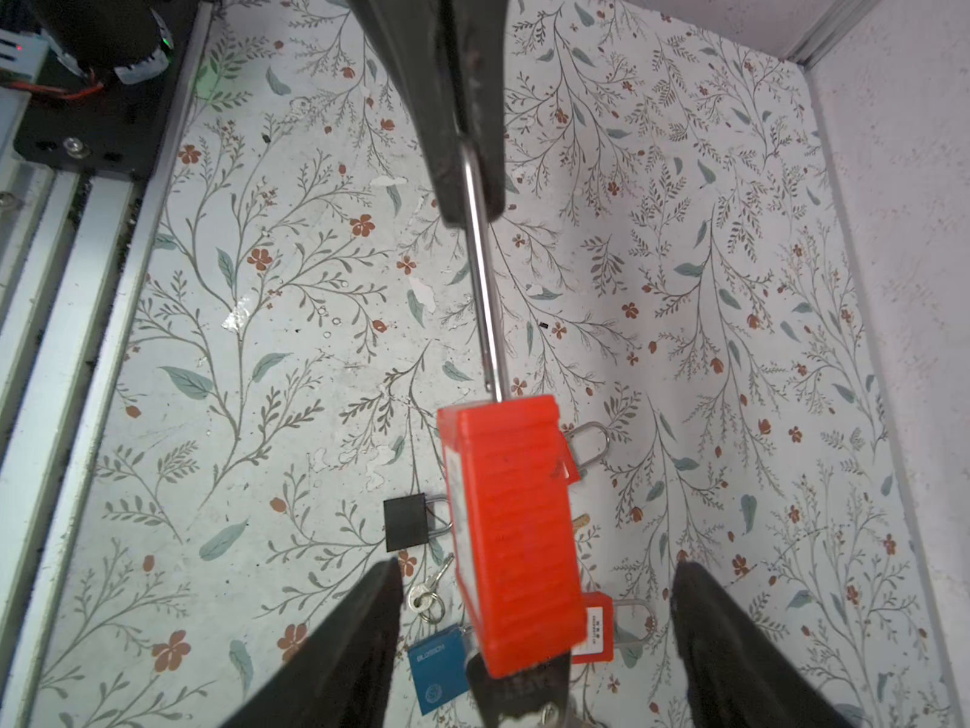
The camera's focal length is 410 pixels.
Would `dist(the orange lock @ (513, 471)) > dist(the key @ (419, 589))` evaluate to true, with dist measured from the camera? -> no
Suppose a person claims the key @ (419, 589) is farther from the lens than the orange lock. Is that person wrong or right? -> right
